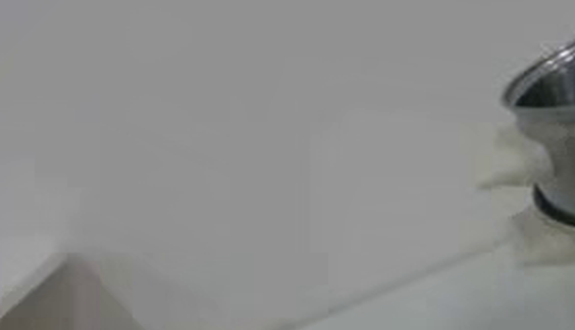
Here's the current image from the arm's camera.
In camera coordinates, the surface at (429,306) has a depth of 695 millimeters.
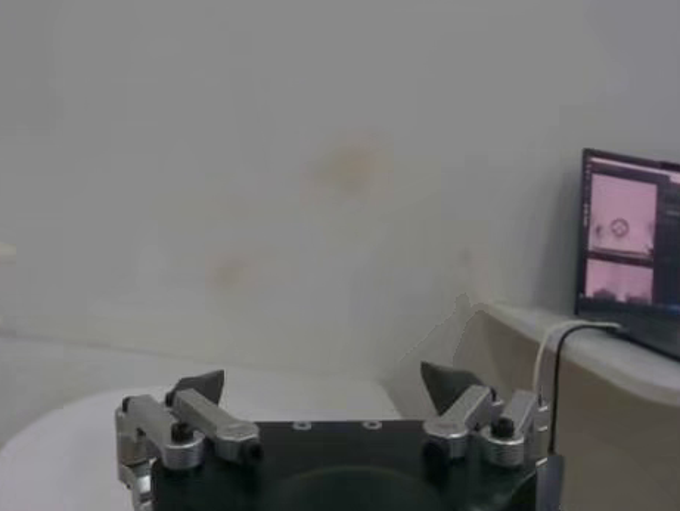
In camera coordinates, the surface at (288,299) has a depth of 752 millimeters.
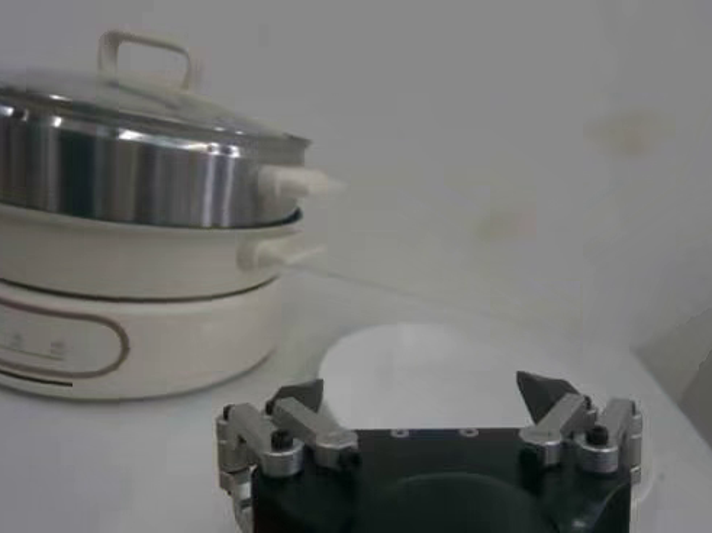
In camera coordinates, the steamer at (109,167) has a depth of 330 millimeters.
